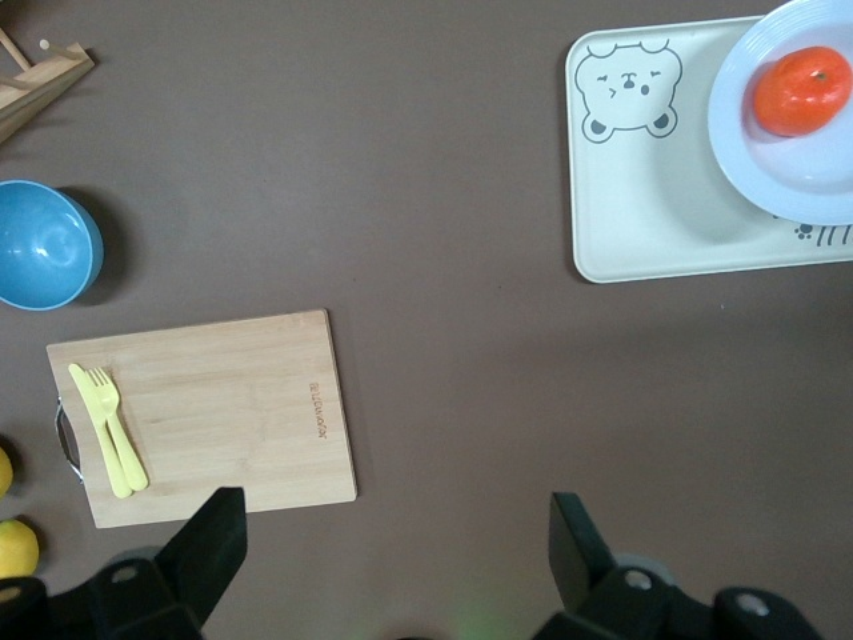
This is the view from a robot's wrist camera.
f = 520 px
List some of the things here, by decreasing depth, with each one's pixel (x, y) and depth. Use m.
yellow knife: [117, 480], 0.618 m
yellow lemon: [5, 468], 0.614 m
wooden cutting board: [255, 406], 0.610 m
yellow fork: [107, 392], 0.601 m
white tray: [651, 198], 0.577 m
blue bowl: [51, 248], 0.575 m
white plate: [805, 179], 0.574 m
wooden rack: [24, 95], 0.529 m
red tomato: [803, 91], 0.507 m

